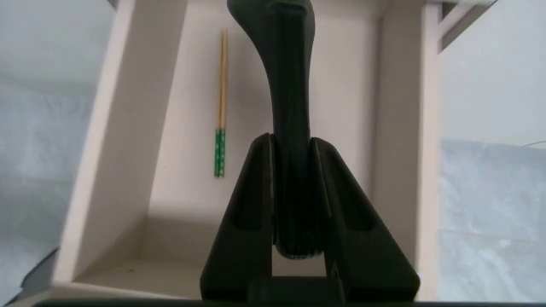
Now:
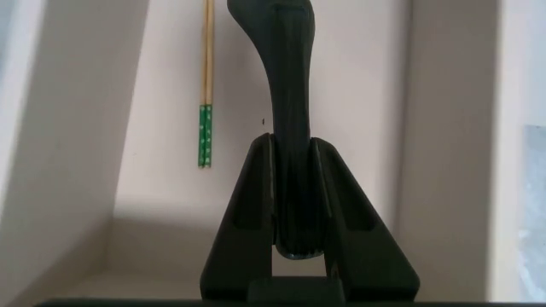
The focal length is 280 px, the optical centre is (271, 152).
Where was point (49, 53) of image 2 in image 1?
[118, 95]
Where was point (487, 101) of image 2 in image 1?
[419, 126]
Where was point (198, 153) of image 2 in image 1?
[214, 166]
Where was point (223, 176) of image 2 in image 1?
[233, 184]
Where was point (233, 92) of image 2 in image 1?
[241, 118]
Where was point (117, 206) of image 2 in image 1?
[151, 207]
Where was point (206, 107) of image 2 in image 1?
[220, 130]
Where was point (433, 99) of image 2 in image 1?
[392, 123]
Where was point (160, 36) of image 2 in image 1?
[186, 76]
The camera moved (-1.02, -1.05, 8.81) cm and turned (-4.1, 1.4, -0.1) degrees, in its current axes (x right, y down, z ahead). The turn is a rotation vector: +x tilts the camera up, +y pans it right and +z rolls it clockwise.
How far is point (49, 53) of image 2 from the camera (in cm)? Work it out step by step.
Match in image 1: (118, 95)
Lens distortion: small
Corrected for the turn = (118, 95) rotated by (4.1, -1.4, 0.1) degrees = (106, 73)
Disparity in x = 106 - 49 = 57 px
Pixels from centre = 106 - 271 = -165 px
Depth = (focal length * move right - pixels from centre * move ahead) / disparity = (280 * (-1.02) - (-165) * 8.81) / 57 = (-285.6 - (-1453.65)) / 57 = 1168.05 / 57 = 20.5 cm
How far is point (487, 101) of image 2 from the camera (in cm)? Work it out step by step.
Match in image 1: (419, 126)
Lens distortion: small
Corrected for the turn = (419, 126) rotated by (4.1, -1.4, 0.1) degrees = (412, 106)
Disparity in x = 412 - 487 = -75 px
Pixels from centre = 412 - 271 = 141 px
Depth = (focal length * move right - pixels from centre * move ahead) / disparity = (280 * (-1.02) - 141 * 8.81) / (-75) = (-285.6 - 1242.21) / (-75) = -1527.81 / (-75) = 20.4 cm
